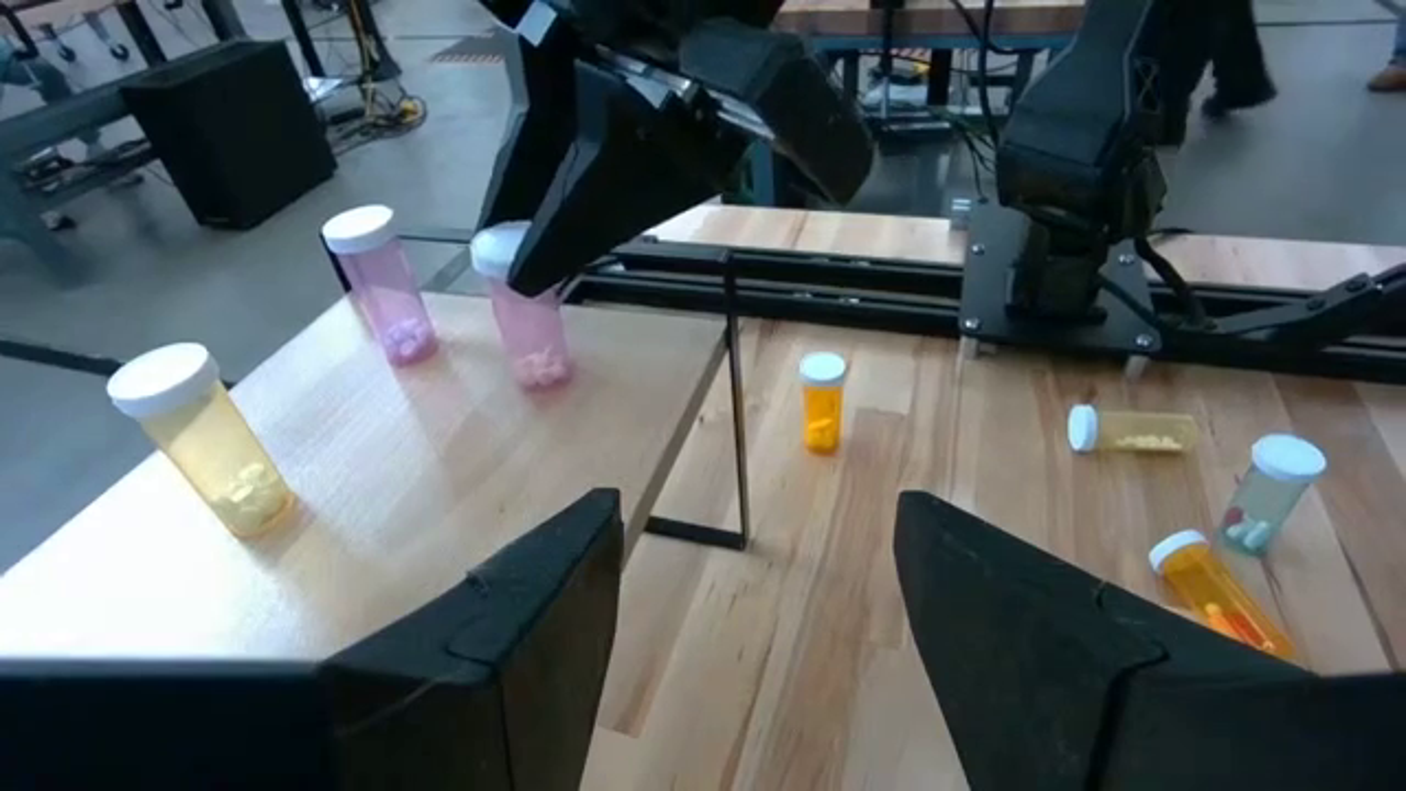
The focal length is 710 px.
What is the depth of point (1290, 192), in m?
2.220
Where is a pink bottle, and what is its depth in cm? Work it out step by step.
Position in the image: (359, 231)
Edges: (352, 209), (406, 363)
Span in the image = √((406 - 352)² + (363 - 209)²) = 163 px
Physical span ≈ 6.4 cm
Depth = focal length · physical span / span in the image = 710 · 6.4 / 163 = 27.9 cm
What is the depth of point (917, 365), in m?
0.494
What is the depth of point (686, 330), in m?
0.303
